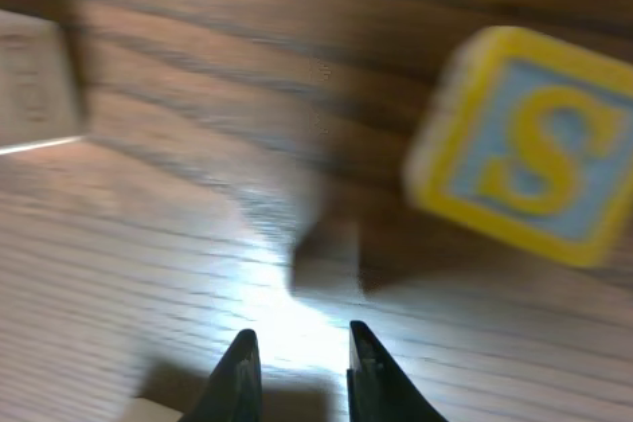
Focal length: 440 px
[request] The yellow cube at (554, 129) left of the gripper?
[reply] no
[request] In the wrist-mounted camera's picture, how far above or below the tool's aim does the yellow cube at (554, 129) appear? I need it in centimeters. Number only. Use signs: + is down.
[reply] -5.4
